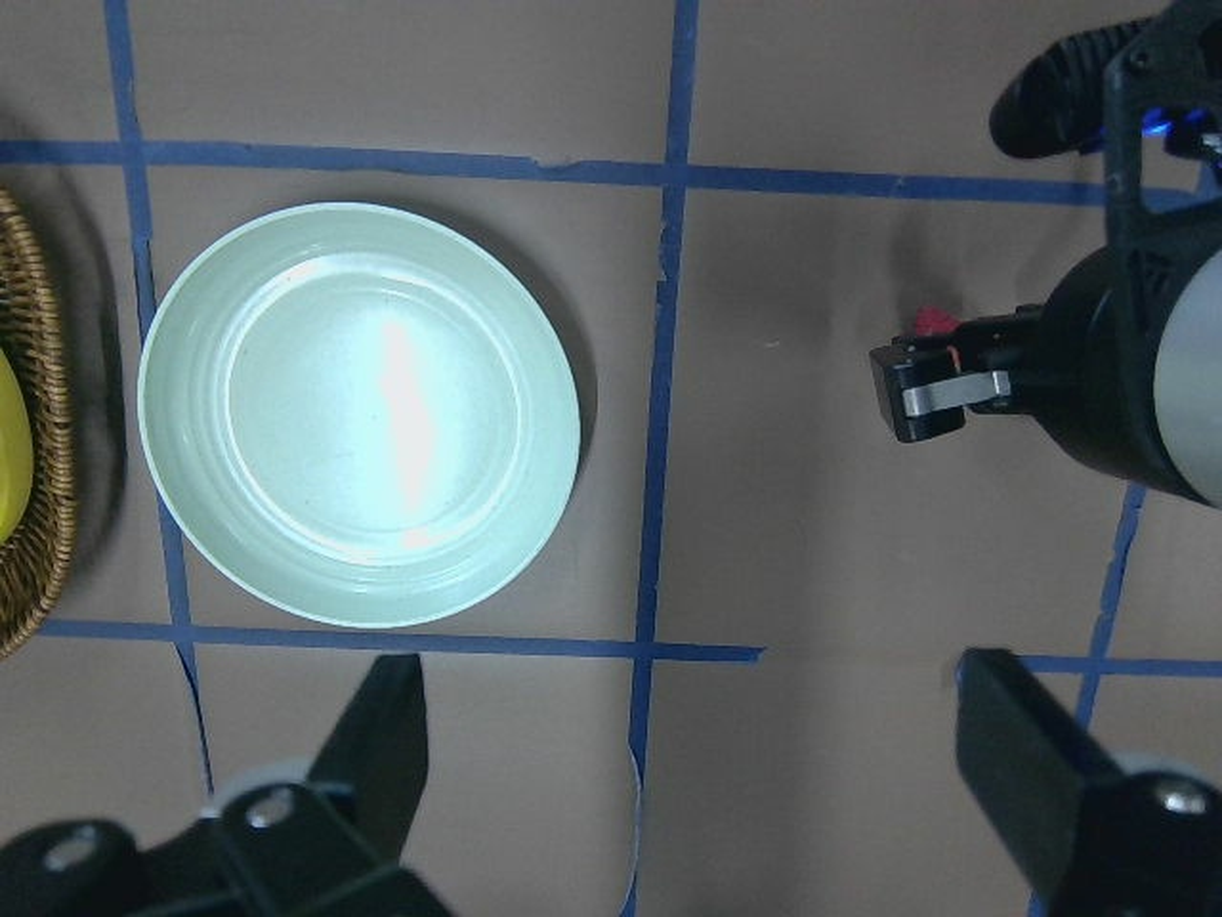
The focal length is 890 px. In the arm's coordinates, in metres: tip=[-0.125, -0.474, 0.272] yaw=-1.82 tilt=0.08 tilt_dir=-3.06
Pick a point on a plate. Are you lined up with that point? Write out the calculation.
Plate: at (358, 396)
Where the gripper would land: (647, 376)
Gap right in the picture: about -0.136 m
Gap up in the picture: about -0.005 m
Picture right, in the arm's axes = (cos(yaw), sin(yaw)) = (cos(-1.82), sin(-1.82)) = (-0.247, -0.969)
Picture up, in the arm's axes = (-sin(yaw), cos(yaw)) = (0.969, -0.247)
Move = gap right * picture right + gap up * picture up = -0.136 * (-0.247, -0.969) + (-0.005) * (0.969, -0.247) = (0.029, 0.133) m
New position = tip + move = (-0.125, -0.474) + (0.029, 0.133) = (-0.096, -0.341) m
Distance to move = sqrt(0.029^2 + 0.133^2) = 0.136 m
Lined up (within 0.02 m)? 0.136 >= 0.02, so no
